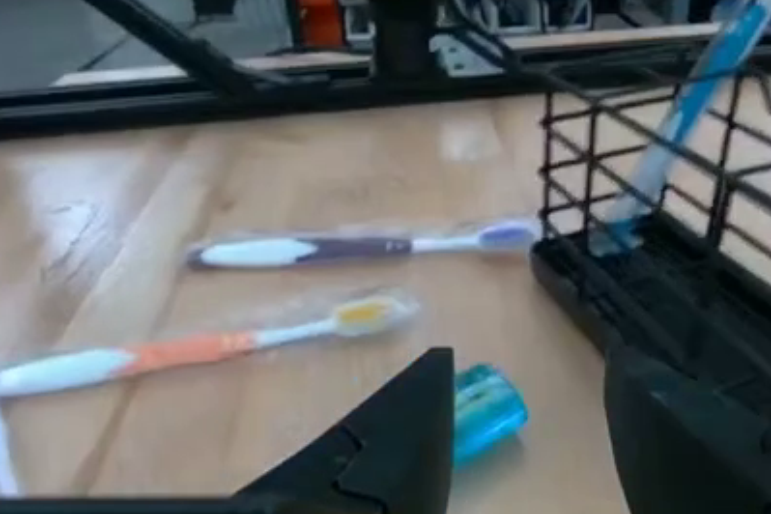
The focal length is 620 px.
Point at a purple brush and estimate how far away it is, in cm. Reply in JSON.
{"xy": [360, 246], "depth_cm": 33.2}
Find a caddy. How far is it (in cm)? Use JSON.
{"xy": [754, 244], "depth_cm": 31.4}
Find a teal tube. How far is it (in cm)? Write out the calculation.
Pixel: (485, 404)
Opposite edges: (490, 448), (492, 365)
Span in pixels = √((492 - 490)² + (448 - 365)²) = 83 px
Actual span ≈ 2.9 cm
Depth = focal length × actual span / span in pixels = 620 × 2.9 / 83 = 21.7 cm
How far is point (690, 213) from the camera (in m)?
0.35
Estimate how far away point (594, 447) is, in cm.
22.0
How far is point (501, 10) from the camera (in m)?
2.07
